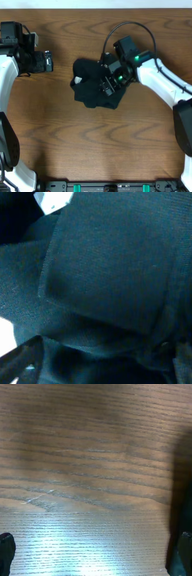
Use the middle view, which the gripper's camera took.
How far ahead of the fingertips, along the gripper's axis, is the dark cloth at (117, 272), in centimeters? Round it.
1 cm
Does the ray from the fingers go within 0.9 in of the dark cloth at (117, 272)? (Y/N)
N
